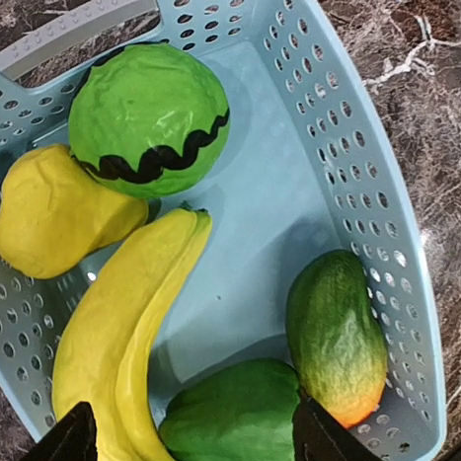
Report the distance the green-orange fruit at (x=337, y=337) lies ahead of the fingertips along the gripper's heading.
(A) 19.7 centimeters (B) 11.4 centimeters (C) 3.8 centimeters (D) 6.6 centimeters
D
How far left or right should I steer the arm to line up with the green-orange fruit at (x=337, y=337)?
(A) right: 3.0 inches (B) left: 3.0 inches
A
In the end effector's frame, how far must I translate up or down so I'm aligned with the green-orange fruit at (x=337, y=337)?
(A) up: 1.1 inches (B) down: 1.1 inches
B
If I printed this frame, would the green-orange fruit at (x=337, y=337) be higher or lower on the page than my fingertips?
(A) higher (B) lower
A
